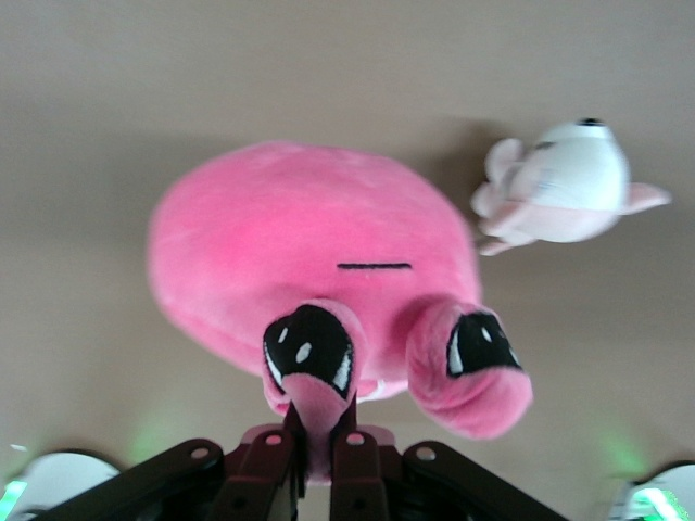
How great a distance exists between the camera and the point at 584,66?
46.5cm

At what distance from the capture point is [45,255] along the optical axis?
517 millimetres

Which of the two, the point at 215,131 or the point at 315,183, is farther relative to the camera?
the point at 215,131

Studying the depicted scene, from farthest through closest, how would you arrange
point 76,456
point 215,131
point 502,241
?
1. point 76,456
2. point 502,241
3. point 215,131

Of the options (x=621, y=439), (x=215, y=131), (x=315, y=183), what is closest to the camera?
(x=315, y=183)

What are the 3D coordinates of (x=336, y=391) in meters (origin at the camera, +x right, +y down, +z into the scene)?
(-0.005, 0.041, 0.137)

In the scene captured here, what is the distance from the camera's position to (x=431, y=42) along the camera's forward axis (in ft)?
1.464

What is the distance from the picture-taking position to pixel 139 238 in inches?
20.28

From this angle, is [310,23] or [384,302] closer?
[384,302]

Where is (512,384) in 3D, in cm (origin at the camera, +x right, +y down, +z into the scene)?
(5.9, 4.4, 15.5)

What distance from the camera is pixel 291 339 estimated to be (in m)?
0.151

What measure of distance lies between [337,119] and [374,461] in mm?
423

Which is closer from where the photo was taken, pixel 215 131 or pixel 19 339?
pixel 215 131

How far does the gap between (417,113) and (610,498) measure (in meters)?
0.791

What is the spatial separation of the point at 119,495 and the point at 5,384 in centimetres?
67.2

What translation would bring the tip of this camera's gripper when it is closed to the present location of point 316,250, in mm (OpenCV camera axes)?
(-5, -69, 21)

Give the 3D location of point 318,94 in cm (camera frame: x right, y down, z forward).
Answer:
(-3.5, -18.7, 46.1)

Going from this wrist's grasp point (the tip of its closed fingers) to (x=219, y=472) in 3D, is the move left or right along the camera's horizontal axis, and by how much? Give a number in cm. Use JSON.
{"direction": "left", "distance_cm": 2.4}

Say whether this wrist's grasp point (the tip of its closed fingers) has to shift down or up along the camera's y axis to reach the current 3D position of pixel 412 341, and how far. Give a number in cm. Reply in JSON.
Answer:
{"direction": "up", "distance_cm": 3.1}

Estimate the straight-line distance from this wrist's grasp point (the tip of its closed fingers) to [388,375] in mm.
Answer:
38

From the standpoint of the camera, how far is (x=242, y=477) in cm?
9.7

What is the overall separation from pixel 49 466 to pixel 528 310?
74.4cm

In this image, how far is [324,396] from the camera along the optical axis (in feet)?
0.442

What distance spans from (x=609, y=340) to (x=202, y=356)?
0.597 meters

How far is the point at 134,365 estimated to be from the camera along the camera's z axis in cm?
59.1

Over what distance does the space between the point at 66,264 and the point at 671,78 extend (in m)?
0.754

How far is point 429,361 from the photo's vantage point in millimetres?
163
